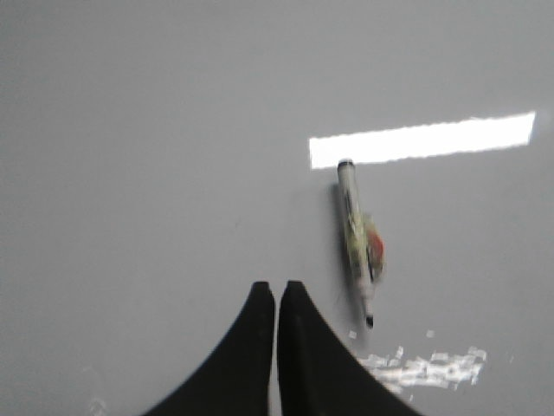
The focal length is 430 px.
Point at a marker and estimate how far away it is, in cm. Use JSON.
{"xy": [364, 244], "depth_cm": 32.7}
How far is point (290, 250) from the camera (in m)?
0.35
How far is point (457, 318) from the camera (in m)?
0.32
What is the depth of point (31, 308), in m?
0.33
